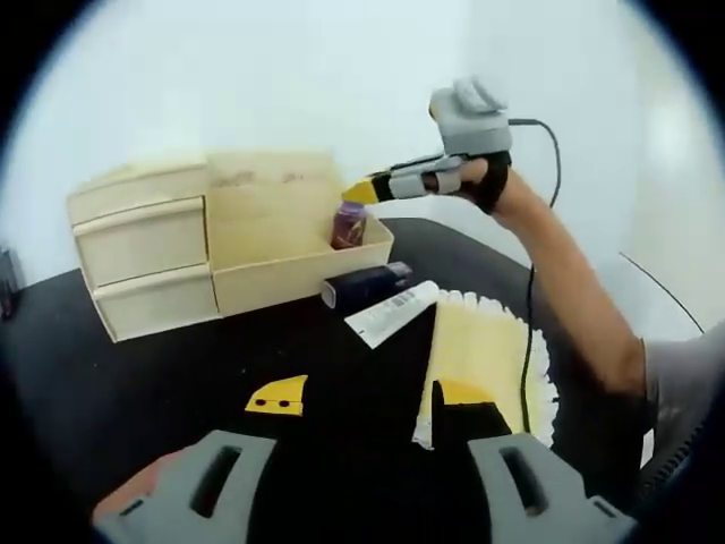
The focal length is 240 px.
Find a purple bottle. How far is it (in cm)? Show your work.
Location: (348, 223)
Opposite edges: (334, 223), (364, 228)
Apparent size = √((364 - 334)² + (228 - 223)²) = 30 px
Physical size ≈ 3.8 cm
Distance = focal length · physical size / apparent size = 240 · 3.8 / 30 = 30.4 cm
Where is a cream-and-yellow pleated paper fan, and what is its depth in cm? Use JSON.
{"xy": [479, 339], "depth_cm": 22.2}
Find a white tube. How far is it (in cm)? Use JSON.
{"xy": [376, 323], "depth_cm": 23.5}
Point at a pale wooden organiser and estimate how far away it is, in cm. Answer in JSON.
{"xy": [218, 235], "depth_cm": 23.8}
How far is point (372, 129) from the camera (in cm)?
43.7
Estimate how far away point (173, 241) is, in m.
0.145
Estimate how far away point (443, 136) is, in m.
0.175
